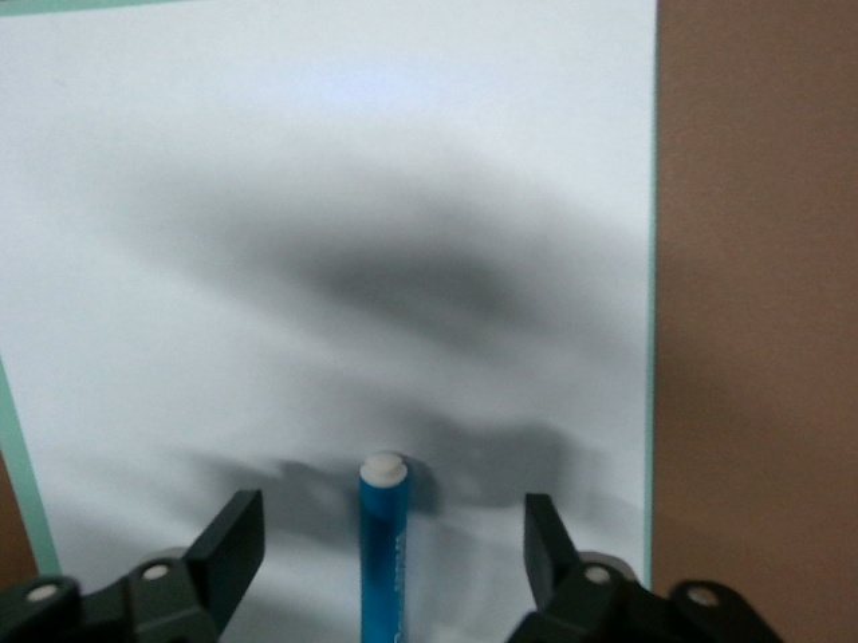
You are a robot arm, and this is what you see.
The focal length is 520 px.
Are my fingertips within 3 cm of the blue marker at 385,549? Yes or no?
Yes.
